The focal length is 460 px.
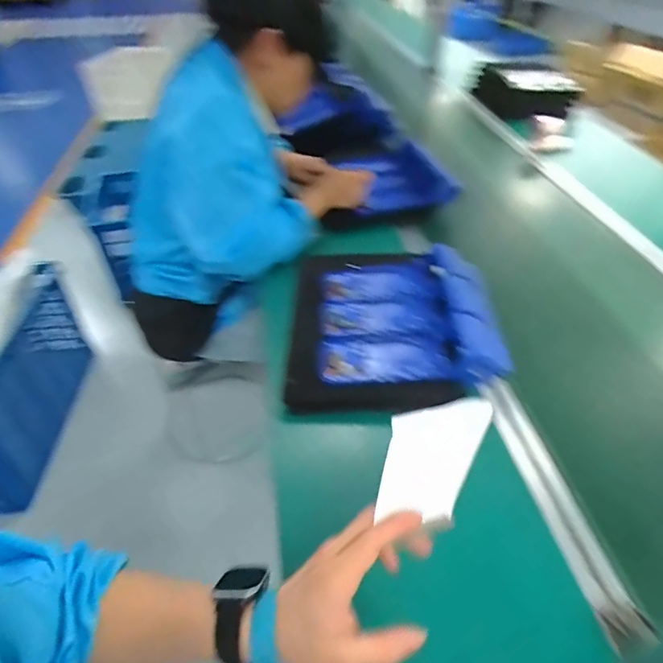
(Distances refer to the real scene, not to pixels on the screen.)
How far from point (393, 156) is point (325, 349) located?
0.759m

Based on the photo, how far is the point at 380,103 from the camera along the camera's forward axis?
4.573 ft

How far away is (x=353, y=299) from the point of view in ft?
2.530

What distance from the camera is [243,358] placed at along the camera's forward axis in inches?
49.44

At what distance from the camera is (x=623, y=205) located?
79.90 inches

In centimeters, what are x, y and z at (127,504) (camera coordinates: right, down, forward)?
(-45.4, 38.4, 101.5)

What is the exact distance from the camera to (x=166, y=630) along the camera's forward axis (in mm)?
363

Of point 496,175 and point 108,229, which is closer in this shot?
point 108,229

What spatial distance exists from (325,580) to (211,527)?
812mm

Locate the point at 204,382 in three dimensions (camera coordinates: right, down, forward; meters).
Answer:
(-0.494, 0.199, 1.778)

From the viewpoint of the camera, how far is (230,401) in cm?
180.5

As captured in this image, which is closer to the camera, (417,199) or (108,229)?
(417,199)

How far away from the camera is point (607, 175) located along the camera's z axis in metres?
1.996

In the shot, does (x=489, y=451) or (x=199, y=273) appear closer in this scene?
(x=489, y=451)

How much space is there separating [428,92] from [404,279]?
173.1cm

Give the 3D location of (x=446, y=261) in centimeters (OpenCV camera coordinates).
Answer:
(20.8, -12.5, 82.1)

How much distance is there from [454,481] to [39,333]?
1699 millimetres

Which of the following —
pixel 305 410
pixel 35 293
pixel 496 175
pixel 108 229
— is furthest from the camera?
pixel 496 175

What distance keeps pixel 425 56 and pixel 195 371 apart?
2.057 m

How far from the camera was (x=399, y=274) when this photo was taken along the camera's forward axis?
0.820 meters

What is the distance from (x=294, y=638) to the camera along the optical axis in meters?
0.325

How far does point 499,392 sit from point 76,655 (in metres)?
0.532

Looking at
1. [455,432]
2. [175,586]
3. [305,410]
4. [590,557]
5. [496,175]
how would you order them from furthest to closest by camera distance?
[496,175]
[305,410]
[590,557]
[175,586]
[455,432]
